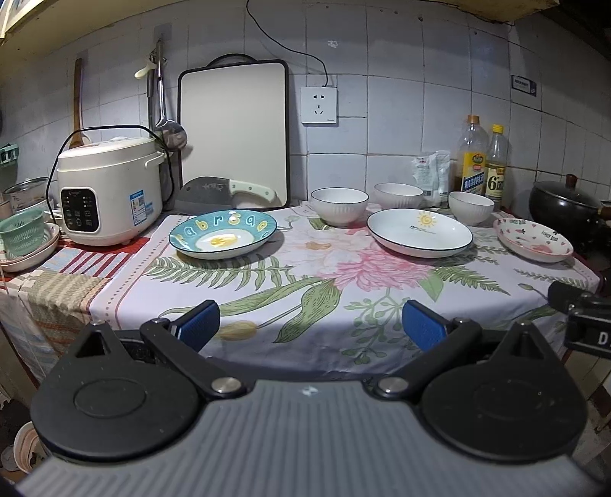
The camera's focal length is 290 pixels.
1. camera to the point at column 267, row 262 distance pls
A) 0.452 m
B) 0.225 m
A) 0.452 m
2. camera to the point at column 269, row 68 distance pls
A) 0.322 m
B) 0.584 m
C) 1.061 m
B) 0.584 m
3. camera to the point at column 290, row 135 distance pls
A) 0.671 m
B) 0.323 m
A) 0.671 m
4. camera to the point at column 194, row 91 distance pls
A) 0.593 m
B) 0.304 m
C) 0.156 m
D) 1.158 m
A) 0.593 m
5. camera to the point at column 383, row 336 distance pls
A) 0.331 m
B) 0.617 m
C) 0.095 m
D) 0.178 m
A) 0.331 m
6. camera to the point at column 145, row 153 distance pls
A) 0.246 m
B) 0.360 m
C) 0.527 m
C) 0.527 m
